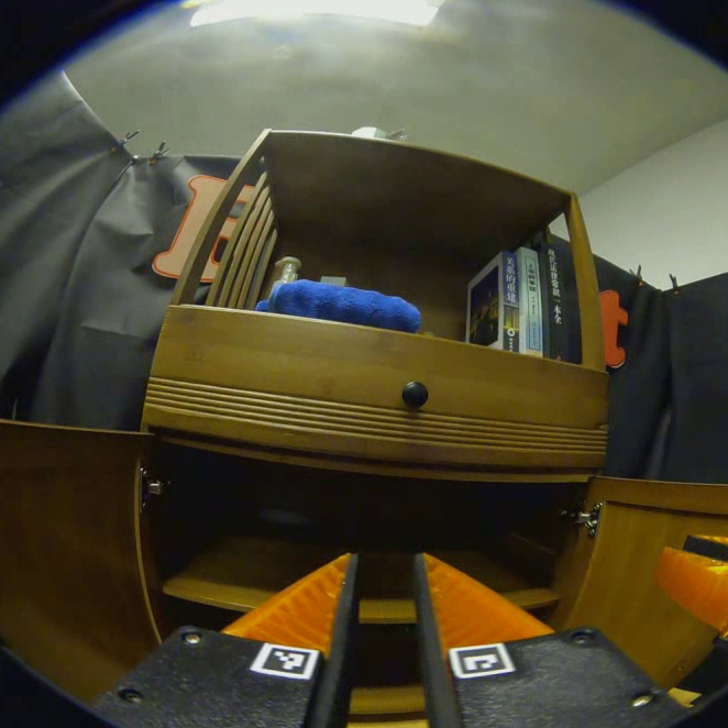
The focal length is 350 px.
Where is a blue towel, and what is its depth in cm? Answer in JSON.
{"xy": [343, 304], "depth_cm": 38.9}
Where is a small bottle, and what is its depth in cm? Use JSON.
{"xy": [286, 268], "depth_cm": 58.0}
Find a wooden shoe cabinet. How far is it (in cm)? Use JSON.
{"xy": [373, 398], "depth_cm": 33.7}
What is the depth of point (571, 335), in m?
0.49
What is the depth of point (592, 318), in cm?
42.1
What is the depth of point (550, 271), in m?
0.52
